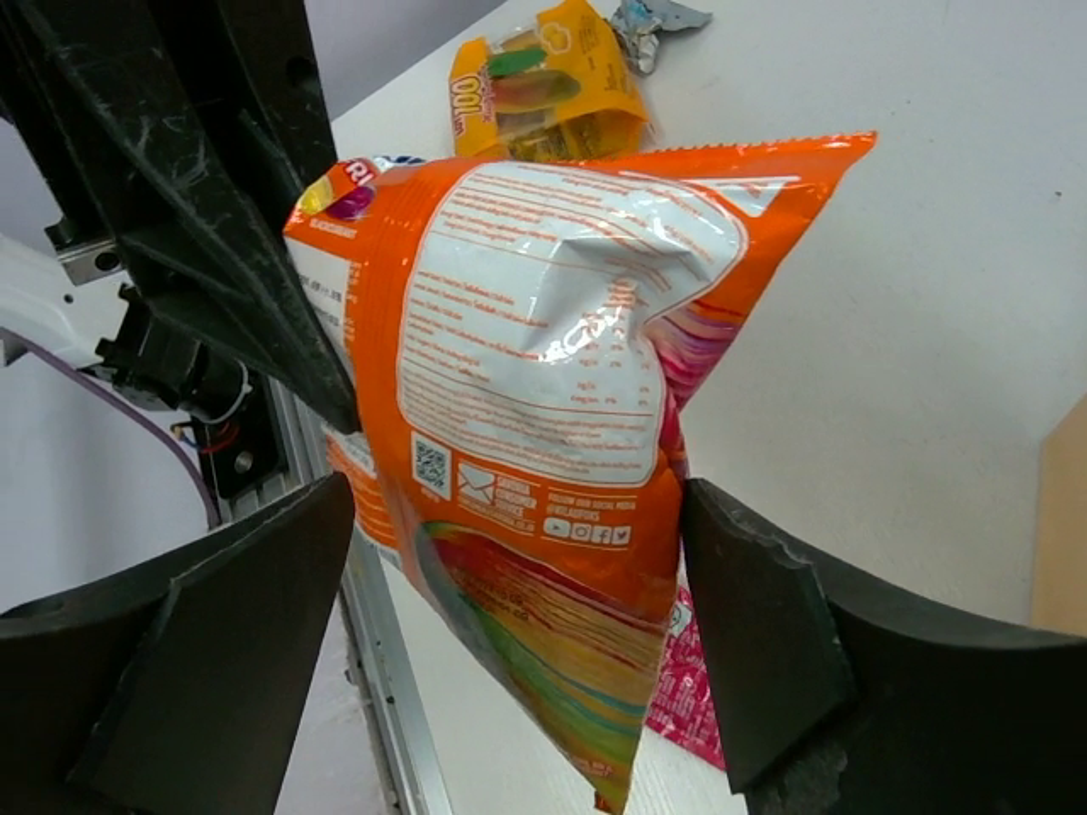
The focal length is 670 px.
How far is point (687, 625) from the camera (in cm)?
40.5
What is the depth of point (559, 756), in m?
0.415
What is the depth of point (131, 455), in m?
0.663
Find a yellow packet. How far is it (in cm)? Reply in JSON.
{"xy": [549, 92], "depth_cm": 53.8}
